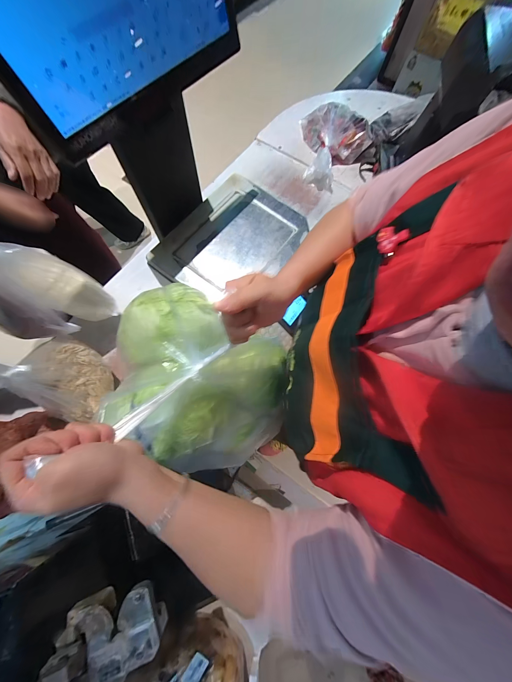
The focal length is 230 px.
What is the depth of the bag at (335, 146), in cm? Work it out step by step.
Edges: (330, 101), (330, 191)
True size ≈ 31.7 cm
Size in the image = 191 - 101 = 90 px
Depth = focal length * true size / size in the image = 230 * 31.7 / 90 = 81.0 cm
